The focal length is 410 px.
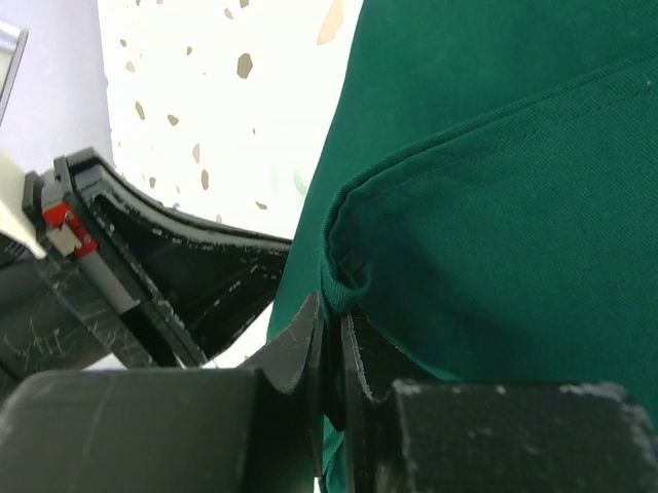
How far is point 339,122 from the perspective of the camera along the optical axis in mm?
169

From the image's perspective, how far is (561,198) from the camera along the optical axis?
0.123 metres

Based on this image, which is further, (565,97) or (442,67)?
(442,67)

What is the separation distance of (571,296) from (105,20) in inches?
17.35

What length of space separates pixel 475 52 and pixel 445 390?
0.132 m

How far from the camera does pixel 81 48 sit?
421mm

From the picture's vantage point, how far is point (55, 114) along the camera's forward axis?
439 millimetres

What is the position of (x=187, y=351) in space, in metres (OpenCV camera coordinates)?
(-0.067, 0.044, 0.181)

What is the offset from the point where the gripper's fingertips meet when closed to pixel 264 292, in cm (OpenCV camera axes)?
(-3.7, 0.3, 6.3)

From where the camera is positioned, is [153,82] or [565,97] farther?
[153,82]

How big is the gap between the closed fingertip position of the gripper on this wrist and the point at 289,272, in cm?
6.2

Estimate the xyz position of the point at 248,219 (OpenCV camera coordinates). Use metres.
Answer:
(-0.070, -0.027, 0.318)

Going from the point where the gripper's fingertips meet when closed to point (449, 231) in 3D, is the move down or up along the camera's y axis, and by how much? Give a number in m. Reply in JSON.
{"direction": "up", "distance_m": 0.025}

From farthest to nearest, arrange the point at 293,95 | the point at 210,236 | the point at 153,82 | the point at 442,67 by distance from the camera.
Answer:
the point at 153,82
the point at 293,95
the point at 210,236
the point at 442,67

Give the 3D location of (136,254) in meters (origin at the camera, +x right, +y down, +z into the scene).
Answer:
(-0.077, 0.000, 0.154)

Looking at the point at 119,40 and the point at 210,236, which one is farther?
the point at 119,40

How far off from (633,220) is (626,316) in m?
0.029

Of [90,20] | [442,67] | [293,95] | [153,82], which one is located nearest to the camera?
[442,67]

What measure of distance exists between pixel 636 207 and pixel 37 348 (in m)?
0.204

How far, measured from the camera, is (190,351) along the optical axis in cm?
18.2

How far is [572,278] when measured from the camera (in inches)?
4.93

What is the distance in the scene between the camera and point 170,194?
39.3cm

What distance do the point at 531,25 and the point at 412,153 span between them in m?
0.052

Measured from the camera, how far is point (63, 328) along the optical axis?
0.150m

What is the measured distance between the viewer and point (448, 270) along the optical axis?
0.475 feet

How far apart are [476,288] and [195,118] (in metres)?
0.270

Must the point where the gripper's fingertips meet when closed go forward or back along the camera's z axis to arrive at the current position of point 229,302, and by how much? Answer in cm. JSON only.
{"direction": "forward", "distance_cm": 5.0}
